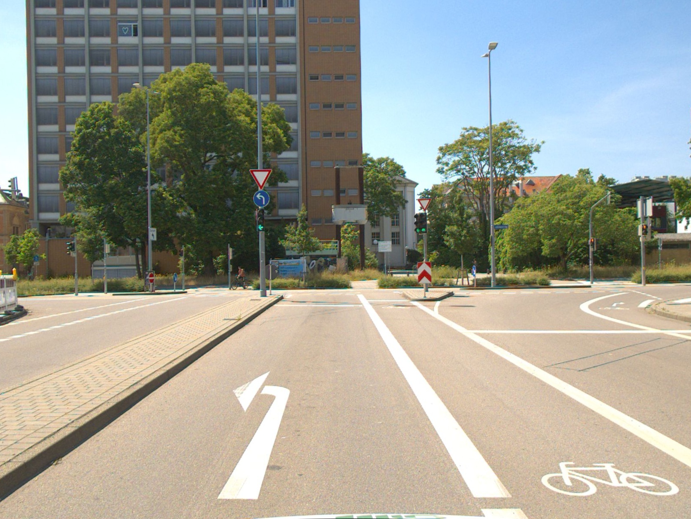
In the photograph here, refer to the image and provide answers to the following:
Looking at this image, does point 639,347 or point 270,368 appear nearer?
point 270,368

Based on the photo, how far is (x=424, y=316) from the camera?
63.1 ft

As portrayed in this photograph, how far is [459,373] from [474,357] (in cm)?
162

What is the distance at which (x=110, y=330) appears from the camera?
1599cm

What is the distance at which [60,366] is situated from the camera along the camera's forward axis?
10146 mm

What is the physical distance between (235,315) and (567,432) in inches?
491

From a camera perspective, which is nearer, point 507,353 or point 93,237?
point 507,353

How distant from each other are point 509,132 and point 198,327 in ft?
230

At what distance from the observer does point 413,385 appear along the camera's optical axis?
8.65 metres

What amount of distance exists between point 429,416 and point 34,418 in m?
3.62

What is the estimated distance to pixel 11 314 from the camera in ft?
69.0

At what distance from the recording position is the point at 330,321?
1751 cm

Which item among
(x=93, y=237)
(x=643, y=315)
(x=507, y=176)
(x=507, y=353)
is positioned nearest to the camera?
(x=507, y=353)

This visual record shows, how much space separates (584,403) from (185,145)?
58806mm

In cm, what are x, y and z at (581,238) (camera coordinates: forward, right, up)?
(5437, 1848, 159)

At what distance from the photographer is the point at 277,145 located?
68.0 meters

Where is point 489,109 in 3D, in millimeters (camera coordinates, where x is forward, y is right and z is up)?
(37862, 7846, 7778)

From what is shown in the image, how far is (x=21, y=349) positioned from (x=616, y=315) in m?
15.1

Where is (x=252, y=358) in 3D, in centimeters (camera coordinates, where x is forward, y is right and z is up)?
(1089, -145, -146)

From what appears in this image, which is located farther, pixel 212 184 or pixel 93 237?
pixel 212 184

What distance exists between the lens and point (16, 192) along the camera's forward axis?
38.5 m

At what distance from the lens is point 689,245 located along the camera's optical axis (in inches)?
2700

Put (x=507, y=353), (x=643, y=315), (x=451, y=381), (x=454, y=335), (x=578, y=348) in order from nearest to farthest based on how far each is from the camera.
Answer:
(x=451, y=381) < (x=507, y=353) < (x=578, y=348) < (x=454, y=335) < (x=643, y=315)
